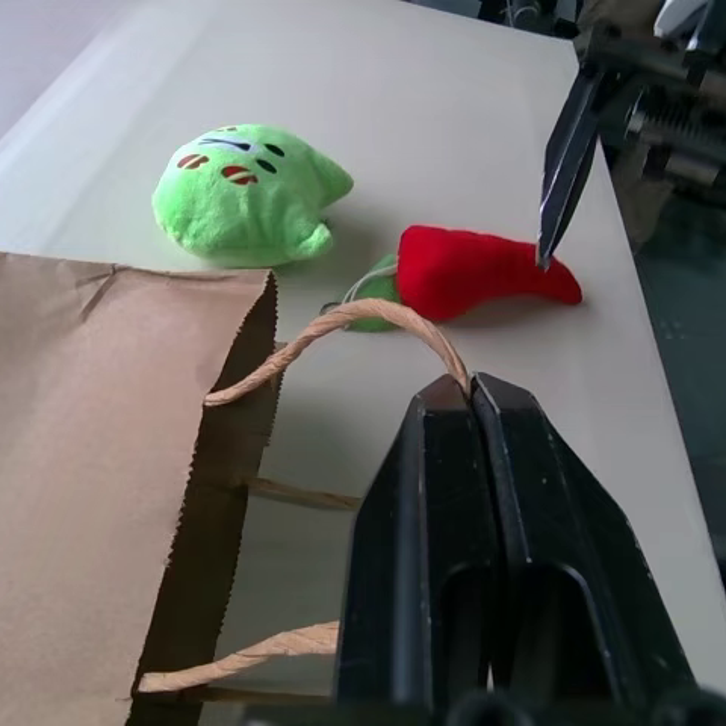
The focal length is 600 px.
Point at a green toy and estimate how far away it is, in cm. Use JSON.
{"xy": [241, 197], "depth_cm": 25.7}
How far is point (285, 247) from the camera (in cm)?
27.2
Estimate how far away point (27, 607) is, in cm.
10.8
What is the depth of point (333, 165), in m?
0.290
